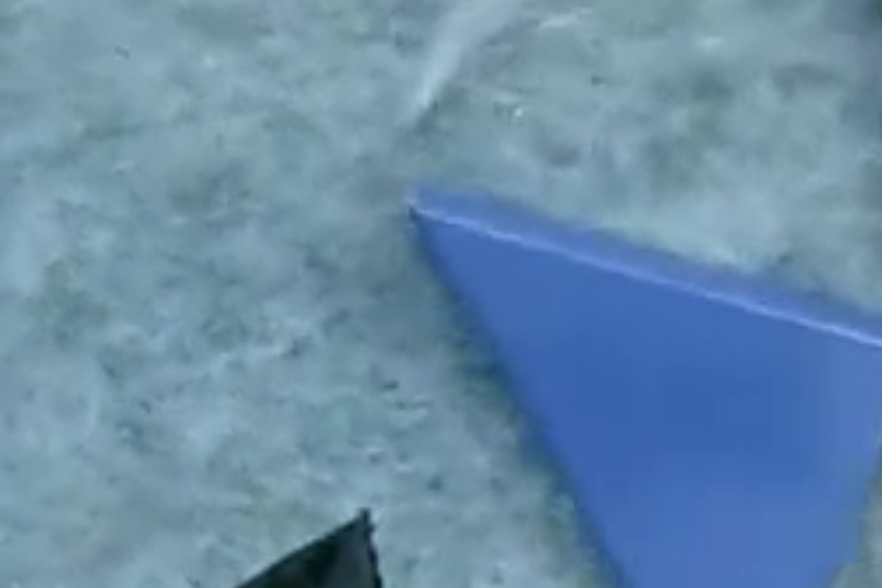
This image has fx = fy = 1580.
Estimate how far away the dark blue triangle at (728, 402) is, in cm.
14.6
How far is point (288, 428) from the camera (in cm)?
15.4
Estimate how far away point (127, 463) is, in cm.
15.5
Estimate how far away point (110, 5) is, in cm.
14.6
